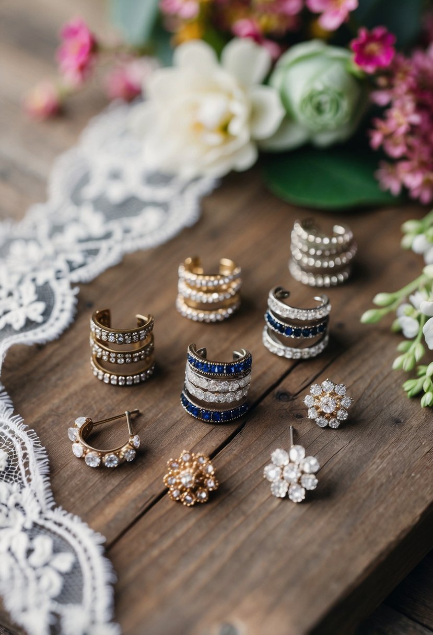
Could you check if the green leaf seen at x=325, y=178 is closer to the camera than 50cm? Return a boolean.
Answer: true
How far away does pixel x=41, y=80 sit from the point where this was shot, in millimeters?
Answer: approx. 308mm
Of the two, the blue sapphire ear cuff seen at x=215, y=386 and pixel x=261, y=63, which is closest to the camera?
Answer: the blue sapphire ear cuff seen at x=215, y=386
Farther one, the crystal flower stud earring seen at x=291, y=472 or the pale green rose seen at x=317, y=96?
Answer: the pale green rose
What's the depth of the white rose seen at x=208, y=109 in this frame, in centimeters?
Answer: approx. 25.4cm
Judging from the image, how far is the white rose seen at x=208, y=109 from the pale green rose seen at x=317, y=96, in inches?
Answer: approx. 1.1in
